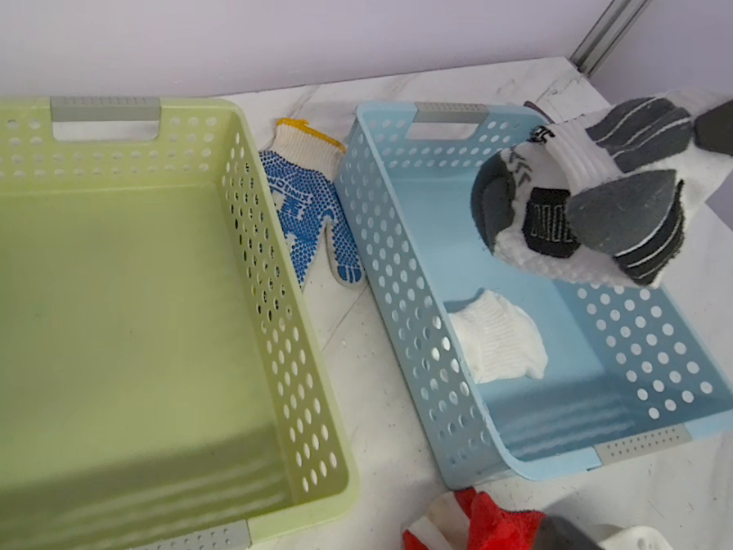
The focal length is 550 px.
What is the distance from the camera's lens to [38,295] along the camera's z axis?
36.0cm

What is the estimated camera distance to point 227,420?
0.37 m

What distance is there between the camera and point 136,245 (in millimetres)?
411

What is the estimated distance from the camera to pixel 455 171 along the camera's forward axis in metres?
0.59

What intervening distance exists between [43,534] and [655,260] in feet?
1.20

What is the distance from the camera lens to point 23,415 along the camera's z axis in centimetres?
31.9

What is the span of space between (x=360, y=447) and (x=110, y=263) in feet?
0.73

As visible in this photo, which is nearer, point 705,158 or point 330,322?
point 705,158

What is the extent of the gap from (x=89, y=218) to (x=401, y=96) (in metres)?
0.39

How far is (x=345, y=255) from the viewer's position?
19.06 inches

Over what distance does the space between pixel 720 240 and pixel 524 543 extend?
52.2 cm

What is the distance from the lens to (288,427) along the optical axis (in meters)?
0.37

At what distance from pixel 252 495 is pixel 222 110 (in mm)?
262

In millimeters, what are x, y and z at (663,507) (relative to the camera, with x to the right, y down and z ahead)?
(217, 162, 483)

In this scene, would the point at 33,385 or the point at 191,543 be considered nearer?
the point at 191,543

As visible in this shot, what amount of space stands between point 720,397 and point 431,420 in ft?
0.68

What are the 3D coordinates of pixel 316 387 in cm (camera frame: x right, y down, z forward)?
(-3.2, 6.1, 33.0)

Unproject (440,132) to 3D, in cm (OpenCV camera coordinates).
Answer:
(6.4, -12.6, 53.3)

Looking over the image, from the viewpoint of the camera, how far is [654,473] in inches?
19.54

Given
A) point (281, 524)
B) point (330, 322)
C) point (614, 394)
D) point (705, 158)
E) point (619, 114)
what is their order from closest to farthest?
1. point (281, 524)
2. point (705, 158)
3. point (619, 114)
4. point (330, 322)
5. point (614, 394)

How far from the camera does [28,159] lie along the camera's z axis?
371mm

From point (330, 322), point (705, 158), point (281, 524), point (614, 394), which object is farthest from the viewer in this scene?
point (614, 394)

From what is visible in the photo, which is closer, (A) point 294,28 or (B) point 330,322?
(B) point 330,322
